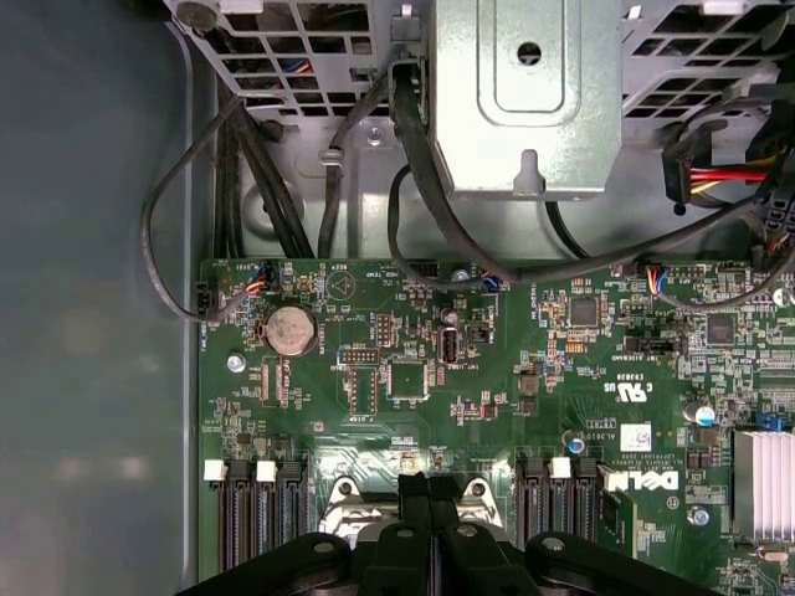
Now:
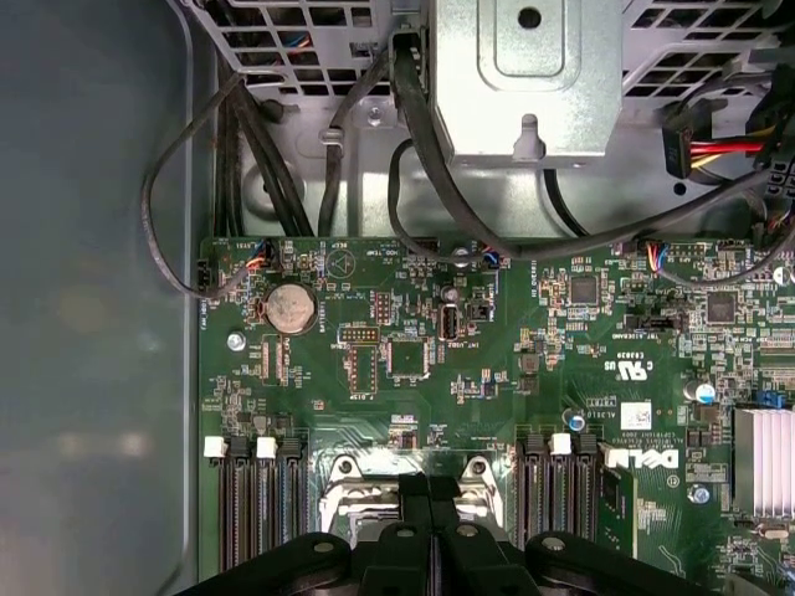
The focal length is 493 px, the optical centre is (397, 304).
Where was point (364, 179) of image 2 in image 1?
[364, 199]
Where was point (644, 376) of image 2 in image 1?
[643, 398]
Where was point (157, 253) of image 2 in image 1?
[156, 280]
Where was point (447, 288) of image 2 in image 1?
[447, 311]
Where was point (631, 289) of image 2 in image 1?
[631, 311]
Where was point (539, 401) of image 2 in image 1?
[539, 423]
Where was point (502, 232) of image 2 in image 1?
[501, 253]
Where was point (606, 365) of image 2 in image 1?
[606, 387]
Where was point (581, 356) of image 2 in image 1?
[581, 378]
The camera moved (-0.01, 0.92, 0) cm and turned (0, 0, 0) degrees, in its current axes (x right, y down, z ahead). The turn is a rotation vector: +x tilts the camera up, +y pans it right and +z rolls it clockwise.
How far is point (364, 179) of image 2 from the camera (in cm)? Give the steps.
Same point in image 1: (364, 199)
Lens distortion: small
With the camera's turn undone = (364, 199) rotated by (0, 0, 0) degrees = (364, 199)
Shift in y = 199 - 179 = 20 px
Pixels from centre = 199 - 304 = -105 px
Depth = (focal length * move down - pixels from centre * move ahead) / shift = (493 * 0.92 - (-105) * 0) / 20 = (453.56 - 0) / 20 = 453.56 / 20 = 22.7 cm
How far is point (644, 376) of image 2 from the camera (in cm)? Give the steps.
Same point in image 1: (643, 398)
Lens distortion: small
With the camera's turn undone = (643, 398) rotated by (0, 0, 0) degrees = (643, 398)
Shift in y = 398 - 376 = 22 px
Pixels from centre = 398 - 304 = 94 px
Depth = (focal length * move down - pixels from centre * move ahead) / shift = (493 * 0.92 - 94 * 0) / 22 = (453.56 - 0) / 22 = 453.56 / 22 = 20.6 cm
